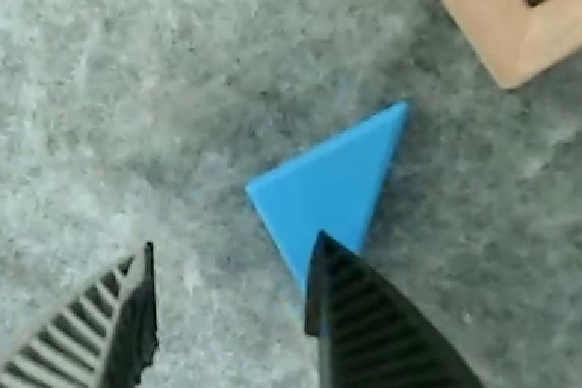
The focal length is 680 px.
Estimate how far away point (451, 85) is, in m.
0.135
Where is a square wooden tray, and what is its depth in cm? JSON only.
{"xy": [519, 36], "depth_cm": 12.3}
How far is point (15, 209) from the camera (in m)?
0.154
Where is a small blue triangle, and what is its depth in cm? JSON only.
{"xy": [327, 187], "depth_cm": 13.1}
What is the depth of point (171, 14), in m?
0.143
